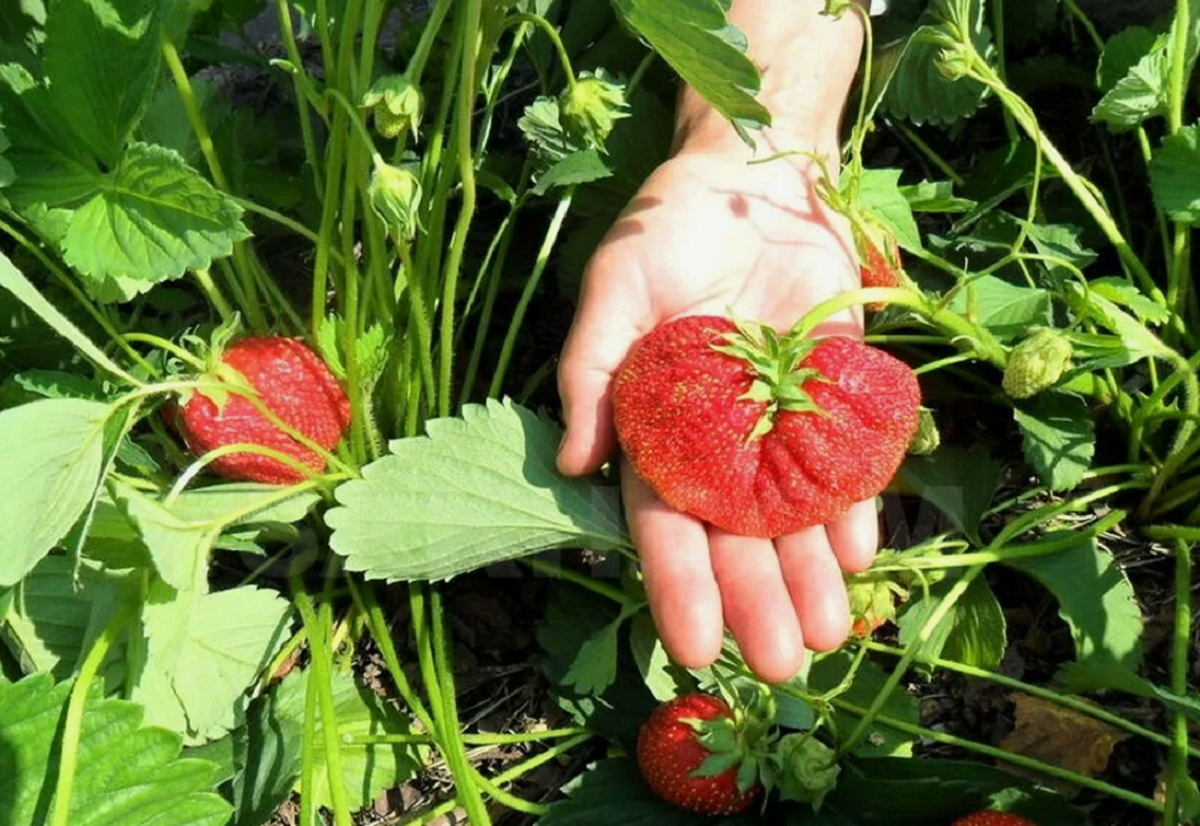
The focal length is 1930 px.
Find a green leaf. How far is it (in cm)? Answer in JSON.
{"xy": [469, 499], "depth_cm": 65.0}
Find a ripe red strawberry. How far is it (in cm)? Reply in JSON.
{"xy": [762, 423], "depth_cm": 60.8}
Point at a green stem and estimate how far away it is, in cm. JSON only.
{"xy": [997, 756], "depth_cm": 69.3}
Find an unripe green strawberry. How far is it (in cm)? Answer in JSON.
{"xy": [395, 198], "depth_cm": 57.4}
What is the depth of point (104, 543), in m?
0.61
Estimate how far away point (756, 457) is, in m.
0.62
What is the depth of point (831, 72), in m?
0.77
